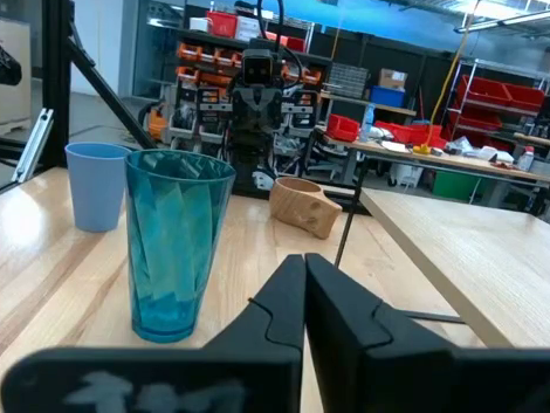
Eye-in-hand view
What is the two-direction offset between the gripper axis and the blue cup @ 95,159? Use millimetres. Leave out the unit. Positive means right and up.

-218, -55

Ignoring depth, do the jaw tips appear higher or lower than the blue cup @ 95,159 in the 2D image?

lower

